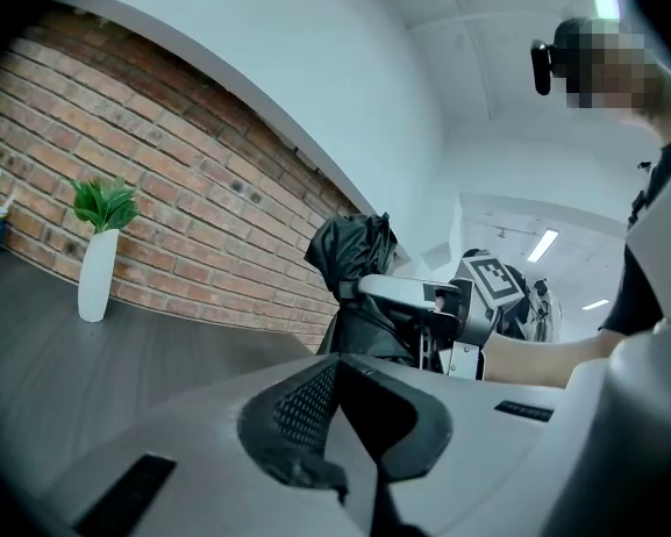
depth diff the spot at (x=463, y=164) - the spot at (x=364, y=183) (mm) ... 558
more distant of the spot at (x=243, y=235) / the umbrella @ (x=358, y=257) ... spot at (x=243, y=235)
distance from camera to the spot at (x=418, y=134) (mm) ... 988
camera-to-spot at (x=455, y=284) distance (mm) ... 162
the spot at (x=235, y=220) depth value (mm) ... 519
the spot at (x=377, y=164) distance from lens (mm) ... 744
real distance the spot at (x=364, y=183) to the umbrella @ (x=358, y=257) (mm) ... 629
